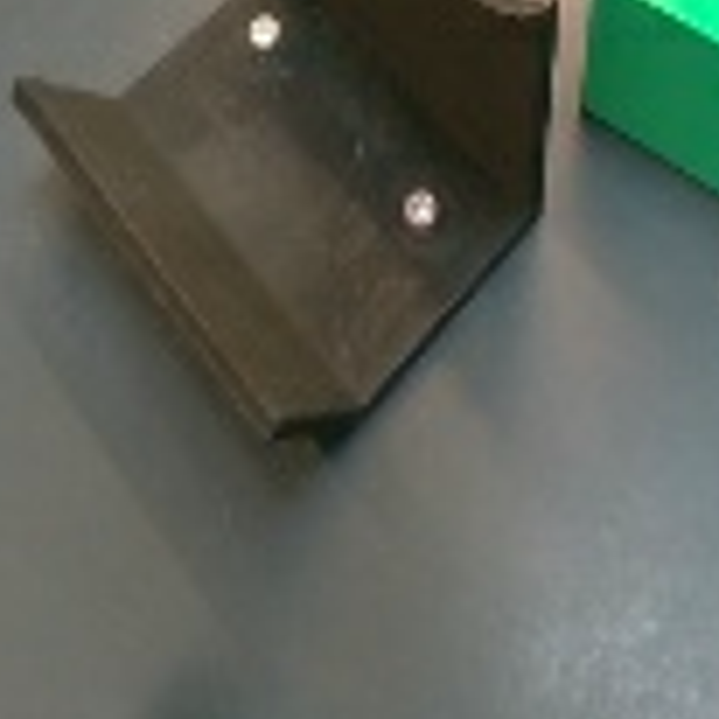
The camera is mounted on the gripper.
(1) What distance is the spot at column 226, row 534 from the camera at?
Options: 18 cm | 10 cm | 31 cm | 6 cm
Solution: 31 cm
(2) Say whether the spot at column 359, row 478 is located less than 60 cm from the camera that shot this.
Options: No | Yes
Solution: Yes
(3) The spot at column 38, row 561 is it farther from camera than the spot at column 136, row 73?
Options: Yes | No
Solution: No
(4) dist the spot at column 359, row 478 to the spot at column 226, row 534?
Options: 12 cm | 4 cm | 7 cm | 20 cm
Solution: 4 cm
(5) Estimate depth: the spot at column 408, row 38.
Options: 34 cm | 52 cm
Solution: 34 cm
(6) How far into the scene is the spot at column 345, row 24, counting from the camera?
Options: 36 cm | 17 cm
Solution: 36 cm
